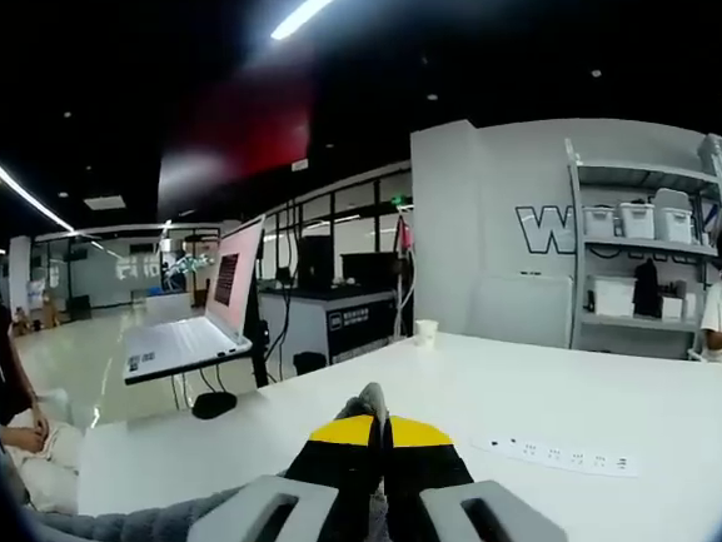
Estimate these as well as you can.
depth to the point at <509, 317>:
90 centimetres
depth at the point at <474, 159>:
229 centimetres
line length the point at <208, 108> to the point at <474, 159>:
245 centimetres
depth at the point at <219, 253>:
67 centimetres
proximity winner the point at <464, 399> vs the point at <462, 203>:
the point at <464, 399>
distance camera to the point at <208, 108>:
48 centimetres
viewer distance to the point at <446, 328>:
245 centimetres
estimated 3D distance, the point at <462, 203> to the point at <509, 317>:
177 centimetres
